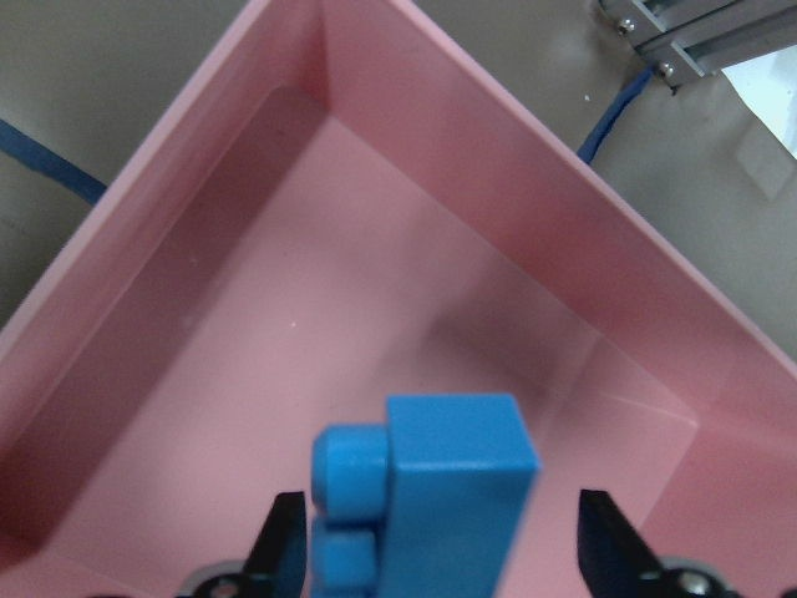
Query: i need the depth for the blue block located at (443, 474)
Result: 149 mm.
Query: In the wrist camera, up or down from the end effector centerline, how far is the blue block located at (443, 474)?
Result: Up by 14 mm.
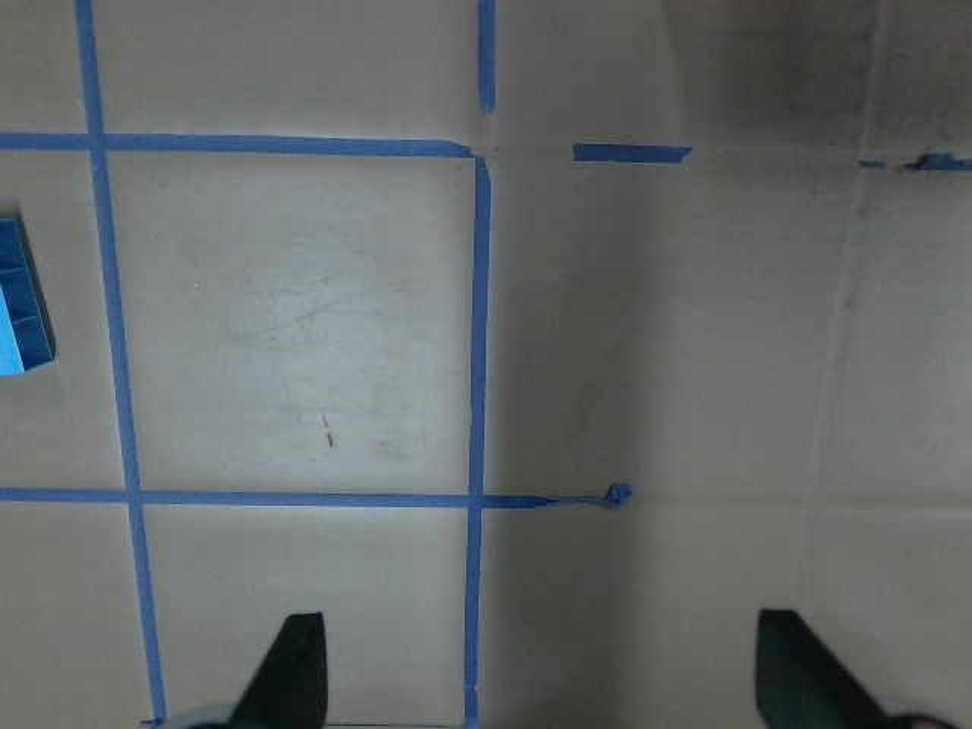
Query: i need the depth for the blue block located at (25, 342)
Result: 453 mm.
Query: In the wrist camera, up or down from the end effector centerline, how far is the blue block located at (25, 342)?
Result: Up by 40 mm.
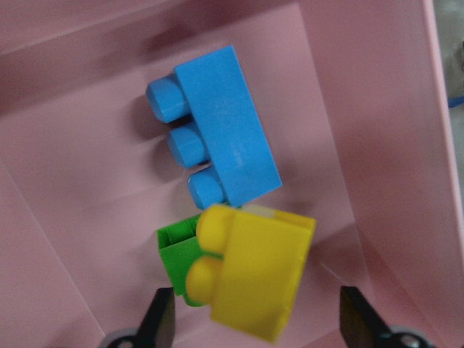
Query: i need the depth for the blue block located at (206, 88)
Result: 200 mm.
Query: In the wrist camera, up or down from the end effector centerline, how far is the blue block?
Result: Up by 104 mm.
